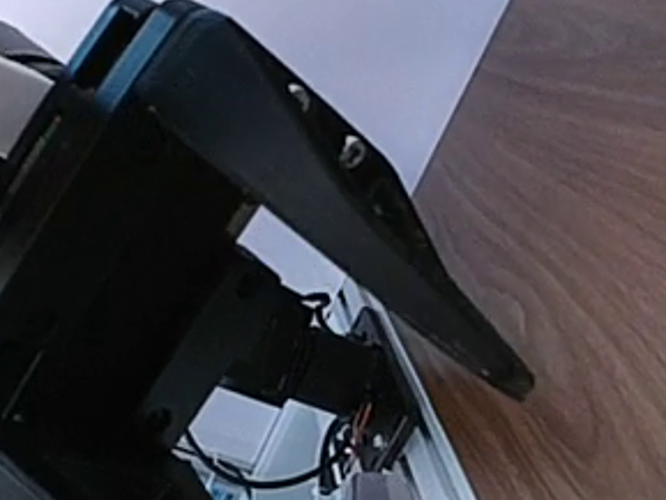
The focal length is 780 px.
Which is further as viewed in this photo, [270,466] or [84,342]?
[270,466]

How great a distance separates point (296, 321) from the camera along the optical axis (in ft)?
1.962

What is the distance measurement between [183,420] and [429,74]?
62.1 cm

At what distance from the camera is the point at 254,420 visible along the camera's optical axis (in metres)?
0.864

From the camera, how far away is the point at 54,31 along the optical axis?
0.700 m

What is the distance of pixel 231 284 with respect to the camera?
0.573 feet

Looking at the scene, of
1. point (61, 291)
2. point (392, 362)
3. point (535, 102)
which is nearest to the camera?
point (61, 291)

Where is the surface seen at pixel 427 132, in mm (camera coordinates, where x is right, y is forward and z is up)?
(93, 769, 117)

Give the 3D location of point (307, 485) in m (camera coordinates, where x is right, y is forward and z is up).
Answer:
(-0.023, 0.688, -0.213)

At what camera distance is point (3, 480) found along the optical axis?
0.127 m

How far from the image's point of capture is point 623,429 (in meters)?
0.328

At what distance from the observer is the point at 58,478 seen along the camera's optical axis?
13.9 centimetres

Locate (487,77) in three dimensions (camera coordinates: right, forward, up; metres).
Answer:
(0.135, 0.673, 0.154)

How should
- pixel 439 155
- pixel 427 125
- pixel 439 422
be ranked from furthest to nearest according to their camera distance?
pixel 427 125 > pixel 439 155 > pixel 439 422

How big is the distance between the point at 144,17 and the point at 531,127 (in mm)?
442

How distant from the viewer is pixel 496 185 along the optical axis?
1.860ft

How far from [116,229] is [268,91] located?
4.5 centimetres

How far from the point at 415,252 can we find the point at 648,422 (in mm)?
244

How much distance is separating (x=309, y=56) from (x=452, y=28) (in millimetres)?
141

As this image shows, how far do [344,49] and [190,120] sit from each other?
0.631 m

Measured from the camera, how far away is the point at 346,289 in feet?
2.668

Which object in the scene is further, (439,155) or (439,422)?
(439,155)

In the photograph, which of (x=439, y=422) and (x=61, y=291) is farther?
(x=439, y=422)
